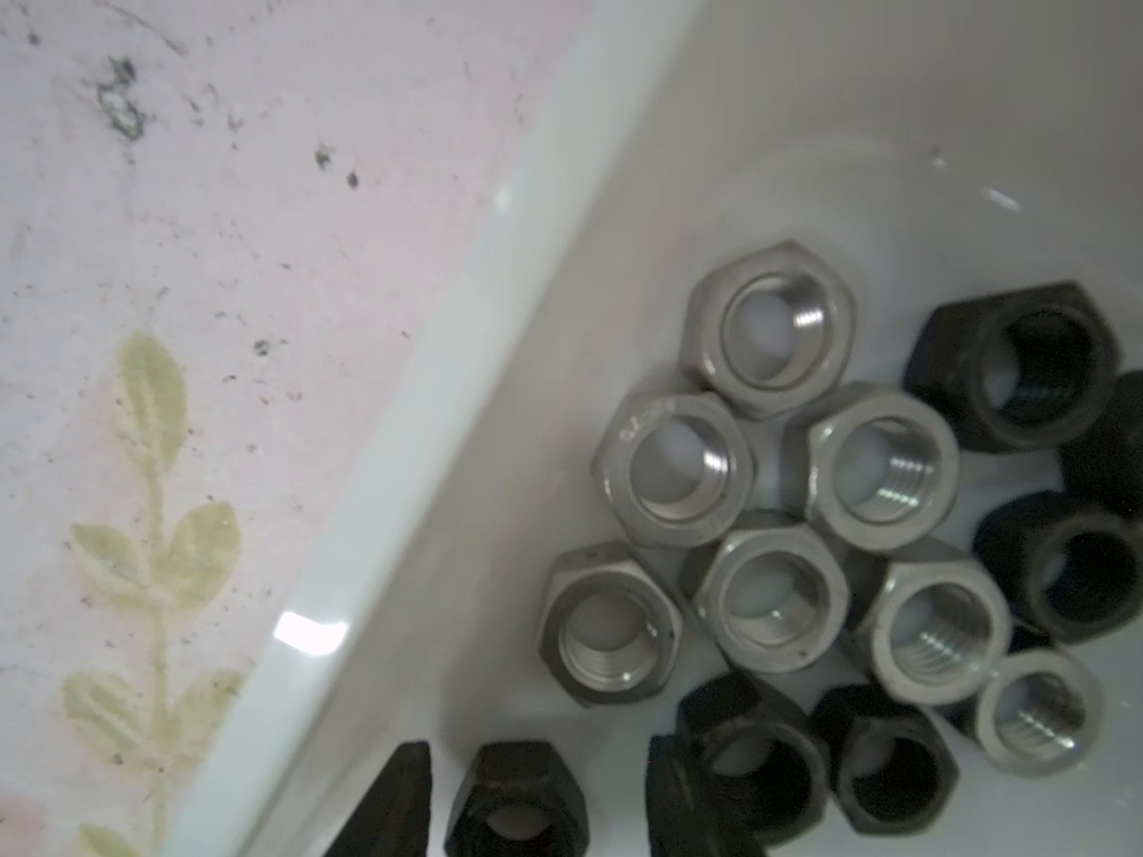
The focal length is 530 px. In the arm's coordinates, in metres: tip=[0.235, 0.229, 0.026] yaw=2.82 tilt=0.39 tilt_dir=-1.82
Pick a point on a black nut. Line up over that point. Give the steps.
Black nut: pixel (518, 823)
Where the gripper would land: (536, 764)
Offset right in the image ≈ -0.003 m
Offset up in the image ≈ -0.015 m
Image right, in the arm's axes = (cos(yaw), sin(yaw)) = (cos(2.82), sin(2.82)) = (-0.949, 0.316)
Image up, in the arm's axes = (-sin(yaw), cos(yaw)) = (-0.316, -0.949)
Move = offset right * image right + offset up * image up = -0.003 * (-0.949, 0.316) + (-0.015) * (-0.316, -0.949) = (0.008, 0.013) m
Goal = tip + move = (0.235, 0.229) + (0.008, 0.013) = (0.243, 0.242) m
Length of the move = sqrt(0.008^2 + 0.013^2) = 0.015 m
Already lined up (within 0.02 m)? 0.015 < 0.02, so yes
